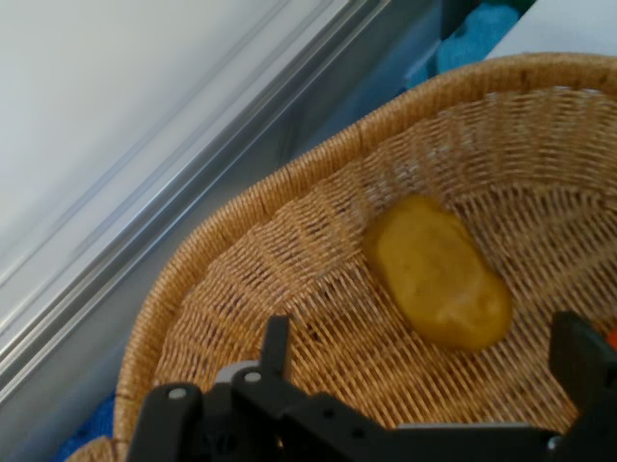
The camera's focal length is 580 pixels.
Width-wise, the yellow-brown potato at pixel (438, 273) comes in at 0.05 m.
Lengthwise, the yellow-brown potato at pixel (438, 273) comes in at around 0.09 m.
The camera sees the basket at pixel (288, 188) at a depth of 0.32 m.
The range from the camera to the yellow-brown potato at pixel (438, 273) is 0.31 m.
